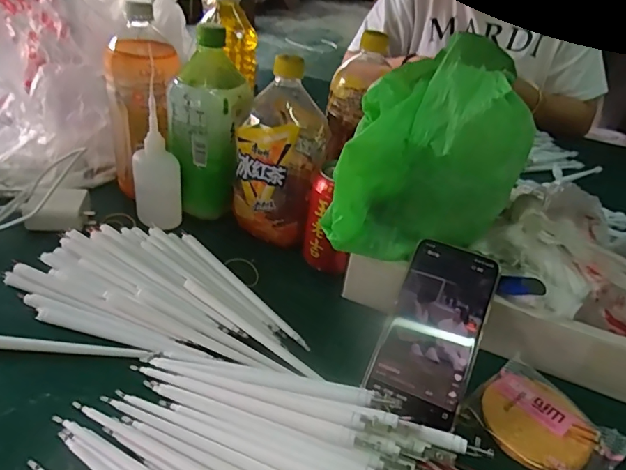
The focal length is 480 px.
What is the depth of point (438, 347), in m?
0.401
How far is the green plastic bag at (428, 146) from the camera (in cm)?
41.7
